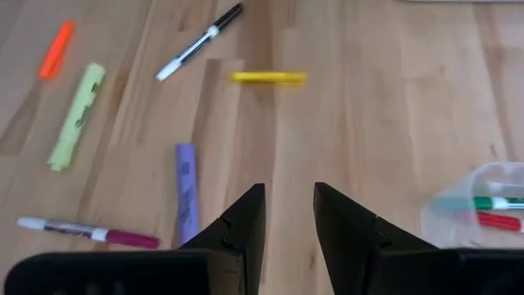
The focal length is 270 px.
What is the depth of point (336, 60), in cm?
30.0
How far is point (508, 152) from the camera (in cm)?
25.2
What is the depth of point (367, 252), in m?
0.060
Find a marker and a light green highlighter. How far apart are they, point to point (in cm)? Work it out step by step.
Marker: at (99, 233), depth ≈ 23.6 cm
Light green highlighter: at (59, 161), depth ≈ 25.8 cm
Difference across the image ≈ 8.4 cm
Depth difference = 25.8 − 23.6 = 2.2 cm
Total distance = √(difference across the image² + depth difference²) = √(8.4² + 2.2²) = 8.7 cm
